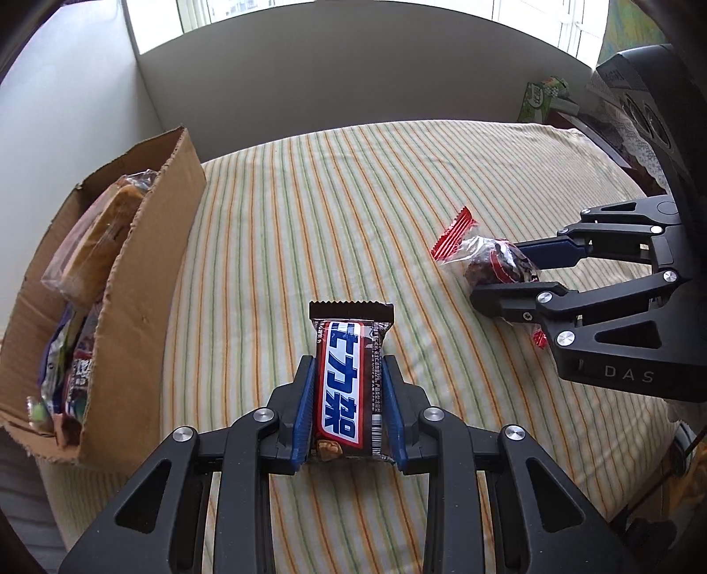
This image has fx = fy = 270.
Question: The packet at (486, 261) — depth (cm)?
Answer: Close to 13.3 cm.

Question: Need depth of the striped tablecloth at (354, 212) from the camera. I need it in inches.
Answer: Depth: 7.3 in.

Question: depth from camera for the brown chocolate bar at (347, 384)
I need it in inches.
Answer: The camera is 4.1 in from the brown chocolate bar at (347, 384).

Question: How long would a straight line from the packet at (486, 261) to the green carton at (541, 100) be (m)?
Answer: It comes to 0.905 m.

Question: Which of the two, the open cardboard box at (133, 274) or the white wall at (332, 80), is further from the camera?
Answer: The white wall is further away.

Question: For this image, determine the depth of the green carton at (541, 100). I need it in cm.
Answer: That's 53.2 cm.

